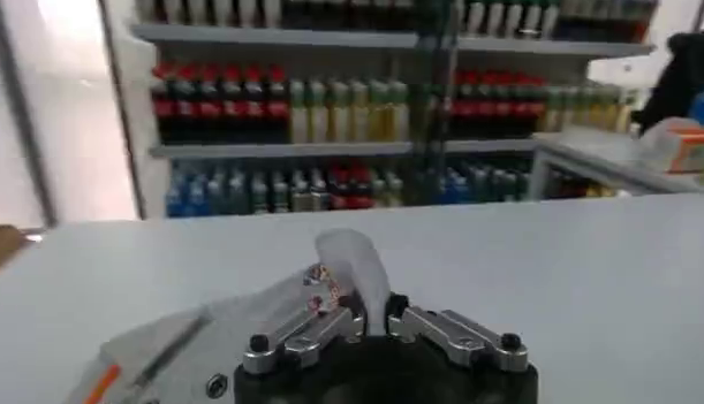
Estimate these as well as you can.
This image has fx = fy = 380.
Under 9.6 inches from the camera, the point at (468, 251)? no
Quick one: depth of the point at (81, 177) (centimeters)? Close to 178.0 centimeters.
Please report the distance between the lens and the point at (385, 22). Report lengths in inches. It's roughly 51.0 inches from the lens.
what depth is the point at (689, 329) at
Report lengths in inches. That's 14.5 inches.
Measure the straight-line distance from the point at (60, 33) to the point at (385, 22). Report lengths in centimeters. It's about 135.3 centimeters.
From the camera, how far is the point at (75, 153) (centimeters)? Roughly 173.8 centimeters.
